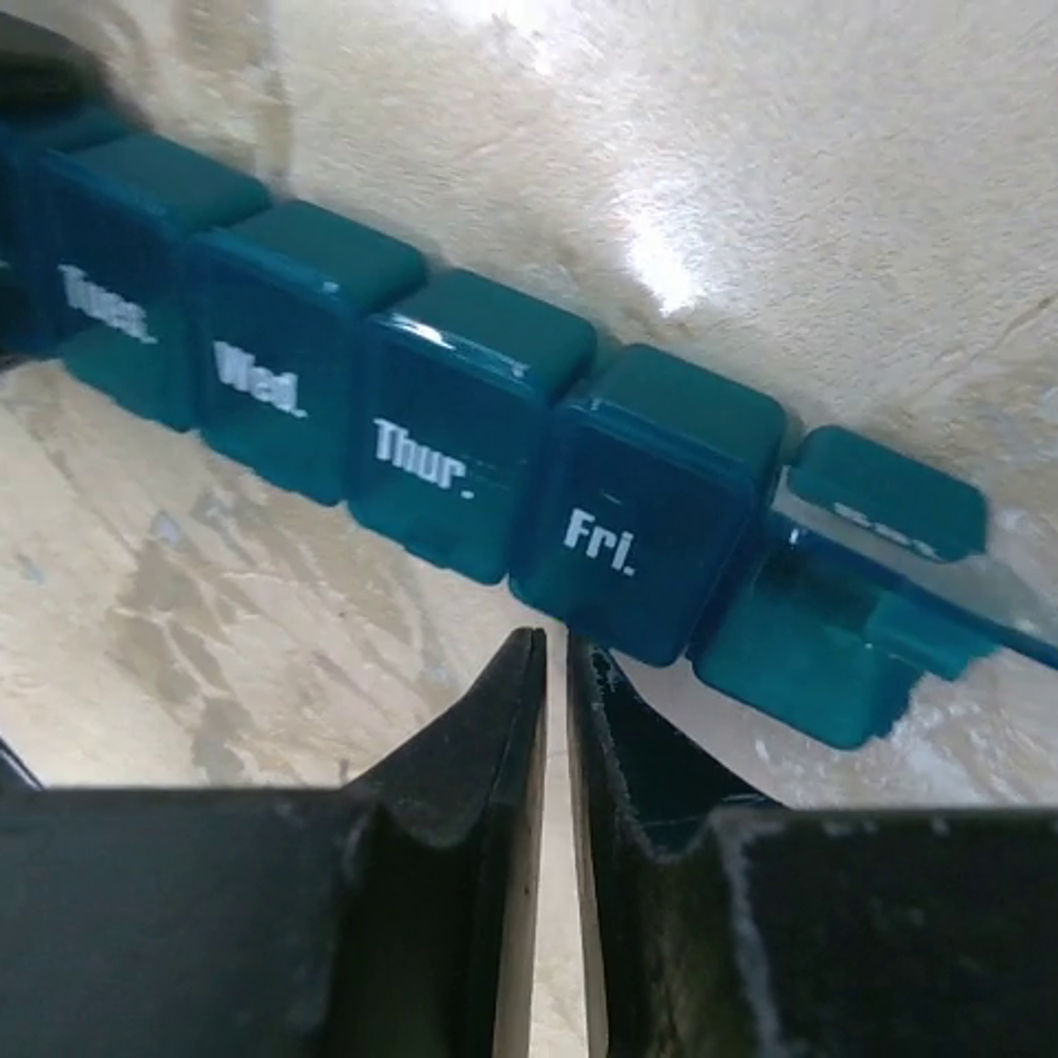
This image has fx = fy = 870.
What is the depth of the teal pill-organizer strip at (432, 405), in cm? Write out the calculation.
True size: about 15.3 cm
Edge pixels: (21, 222), (989, 653)
Size in the image = sqrt((989 - 21)^2 + (653 - 222)^2) = 1060 px
Distance from the camera = focal length * true size / size in the image = 870 * 15.3 / 1060 = 12.6 cm
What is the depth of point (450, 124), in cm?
12.6
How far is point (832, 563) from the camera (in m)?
0.108
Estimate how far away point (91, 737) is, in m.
0.239
